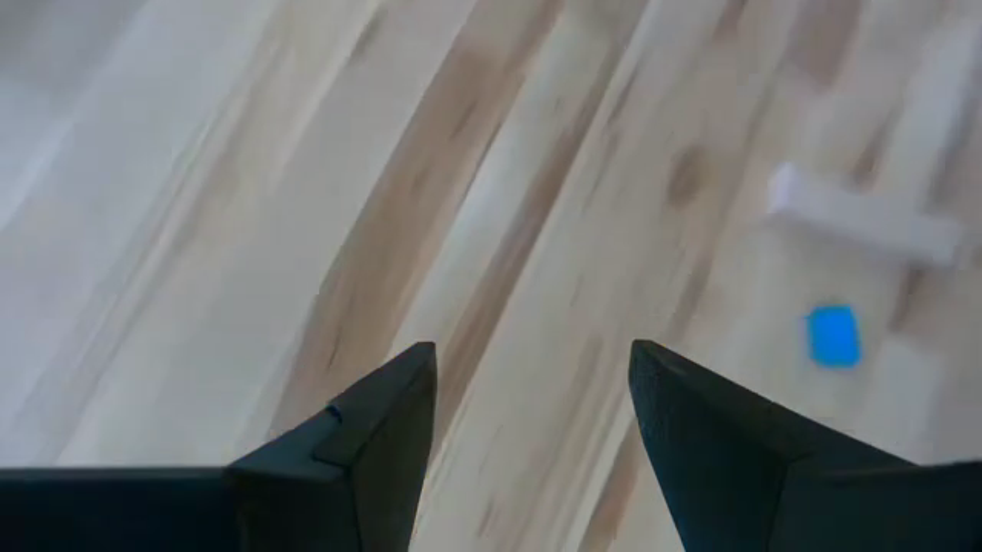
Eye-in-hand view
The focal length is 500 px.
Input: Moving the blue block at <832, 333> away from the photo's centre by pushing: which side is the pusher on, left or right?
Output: left
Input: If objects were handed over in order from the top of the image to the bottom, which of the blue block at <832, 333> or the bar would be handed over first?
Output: the bar
